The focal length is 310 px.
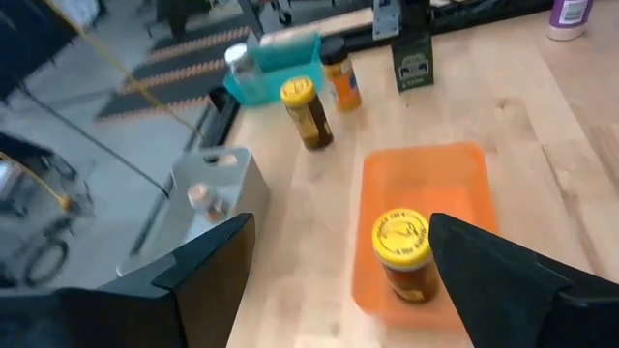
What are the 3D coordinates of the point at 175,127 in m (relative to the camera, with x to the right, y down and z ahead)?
(-1.024, -0.375, 2.343)

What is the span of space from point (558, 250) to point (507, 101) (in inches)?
8.96

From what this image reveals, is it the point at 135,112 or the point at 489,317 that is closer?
the point at 489,317

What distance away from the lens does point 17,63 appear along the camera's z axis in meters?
3.890

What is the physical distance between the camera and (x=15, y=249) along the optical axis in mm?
2053

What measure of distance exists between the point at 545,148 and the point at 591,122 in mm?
66

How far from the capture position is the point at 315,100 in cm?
44.0

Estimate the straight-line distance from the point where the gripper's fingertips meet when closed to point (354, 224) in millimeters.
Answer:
293

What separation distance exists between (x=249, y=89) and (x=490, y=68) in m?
0.418

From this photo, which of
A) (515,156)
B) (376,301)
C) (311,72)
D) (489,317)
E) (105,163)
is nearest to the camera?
(489,317)

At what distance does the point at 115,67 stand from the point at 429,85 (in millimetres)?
4114

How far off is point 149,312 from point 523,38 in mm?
639

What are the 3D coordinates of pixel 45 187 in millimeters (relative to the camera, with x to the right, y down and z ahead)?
(-1986, 74, 2314)

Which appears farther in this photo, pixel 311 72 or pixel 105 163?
pixel 105 163

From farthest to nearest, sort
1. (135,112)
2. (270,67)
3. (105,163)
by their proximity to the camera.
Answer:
(135,112) > (105,163) > (270,67)

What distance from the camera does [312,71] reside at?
576mm

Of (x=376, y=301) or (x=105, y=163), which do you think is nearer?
(x=376, y=301)

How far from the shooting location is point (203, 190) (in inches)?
17.04

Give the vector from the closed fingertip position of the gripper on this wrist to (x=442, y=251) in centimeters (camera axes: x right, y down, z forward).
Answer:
(3.1, 0.4, -1.2)

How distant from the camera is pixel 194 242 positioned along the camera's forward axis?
8.1cm

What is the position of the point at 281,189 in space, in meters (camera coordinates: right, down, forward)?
(-0.045, 0.019, 0.473)

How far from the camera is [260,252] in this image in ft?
1.362

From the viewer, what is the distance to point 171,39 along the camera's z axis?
141.51 inches

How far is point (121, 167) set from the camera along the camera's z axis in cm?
225.8

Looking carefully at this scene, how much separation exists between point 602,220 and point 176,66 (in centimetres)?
338.6

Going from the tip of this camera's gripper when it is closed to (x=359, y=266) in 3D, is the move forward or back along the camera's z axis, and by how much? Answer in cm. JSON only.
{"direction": "forward", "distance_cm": 19.2}

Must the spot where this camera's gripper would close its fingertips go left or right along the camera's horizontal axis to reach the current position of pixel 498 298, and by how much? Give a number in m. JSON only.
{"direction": "right", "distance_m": 0.034}
